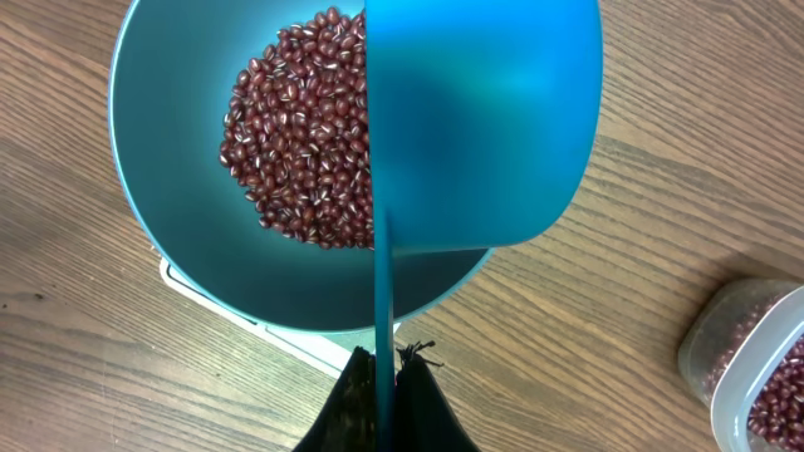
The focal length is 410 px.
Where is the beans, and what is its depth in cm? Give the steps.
Pixel: (302, 126)
Edge pixels: (289, 27), (298, 240)
Size in the image = √((298 − 289)² + (240 − 27)²) = 213 px
Actual size ≈ 10.7 cm
Depth = focal length × actual size ÷ size in the image = 410 × 10.7 ÷ 213 = 20.6 cm
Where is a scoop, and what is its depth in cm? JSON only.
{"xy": [484, 113], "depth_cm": 9.4}
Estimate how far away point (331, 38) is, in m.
0.200
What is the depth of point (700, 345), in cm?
24.2
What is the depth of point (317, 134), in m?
0.196
